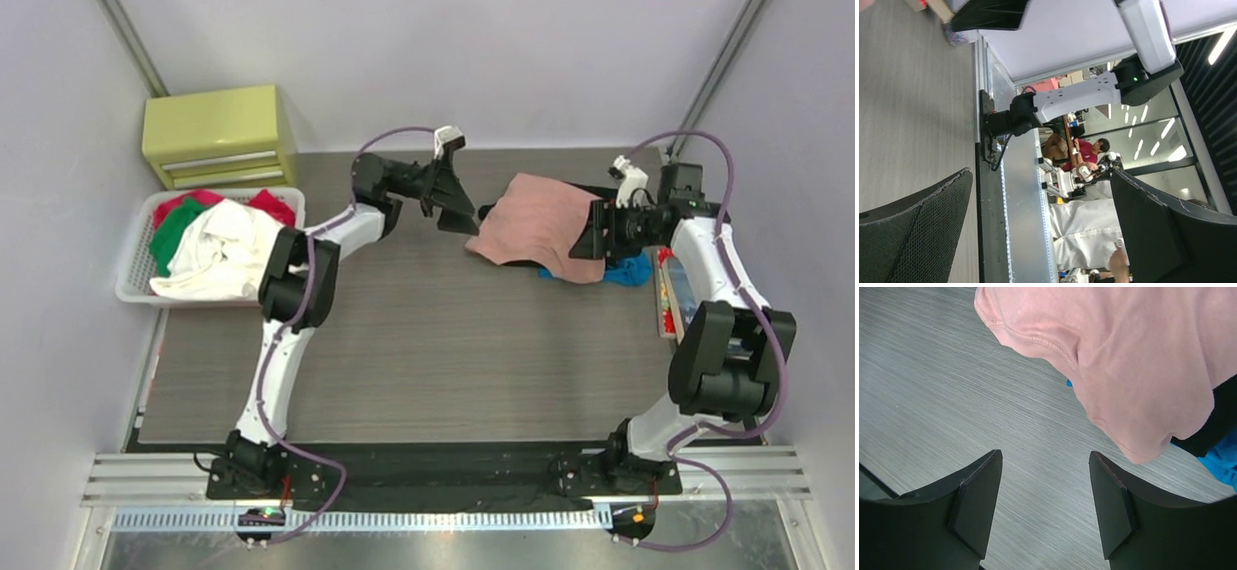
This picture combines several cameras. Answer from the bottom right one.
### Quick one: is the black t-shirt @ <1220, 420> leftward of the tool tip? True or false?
False.

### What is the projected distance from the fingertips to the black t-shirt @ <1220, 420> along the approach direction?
30 millimeters.

